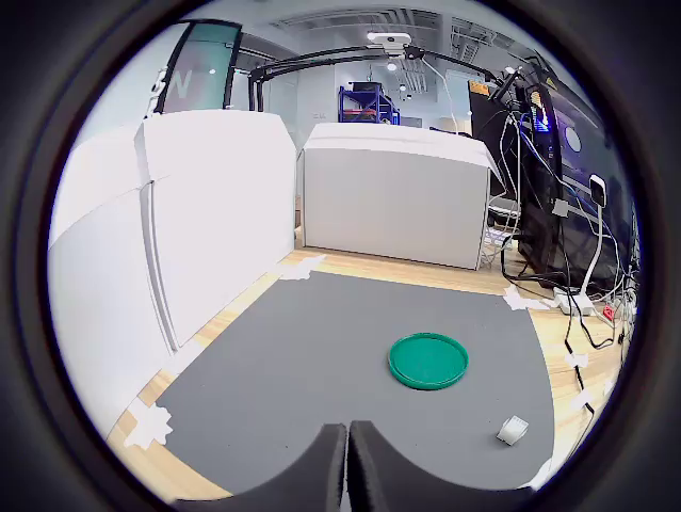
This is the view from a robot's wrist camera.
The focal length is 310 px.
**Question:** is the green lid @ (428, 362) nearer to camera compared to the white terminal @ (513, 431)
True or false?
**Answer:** False

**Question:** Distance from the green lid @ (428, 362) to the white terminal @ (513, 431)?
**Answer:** 143 mm

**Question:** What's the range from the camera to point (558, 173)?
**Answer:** 349 mm

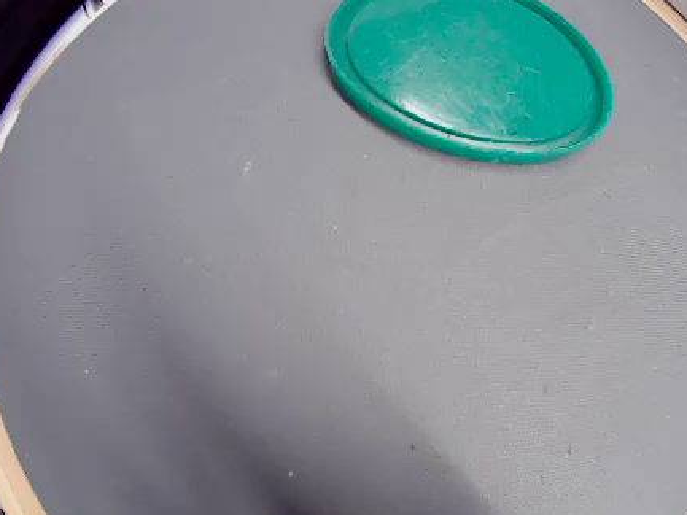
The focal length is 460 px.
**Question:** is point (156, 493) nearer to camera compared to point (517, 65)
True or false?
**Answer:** True

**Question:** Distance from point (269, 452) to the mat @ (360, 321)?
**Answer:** 35 mm

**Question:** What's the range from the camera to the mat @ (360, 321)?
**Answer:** 95 mm

